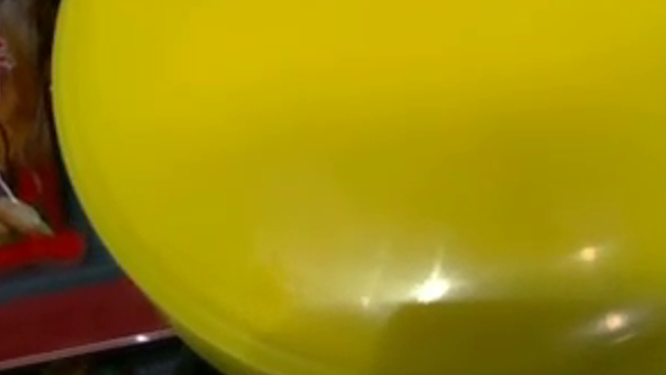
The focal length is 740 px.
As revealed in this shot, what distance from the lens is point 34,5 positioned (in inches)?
19.35

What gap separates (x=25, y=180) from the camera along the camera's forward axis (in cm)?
43.3

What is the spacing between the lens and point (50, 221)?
0.428 metres

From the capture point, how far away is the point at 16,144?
1.444 ft

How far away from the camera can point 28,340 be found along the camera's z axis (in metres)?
0.415

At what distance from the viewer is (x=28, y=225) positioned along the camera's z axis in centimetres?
42.2

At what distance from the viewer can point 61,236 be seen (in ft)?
1.390

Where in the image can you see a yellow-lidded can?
(463, 86)
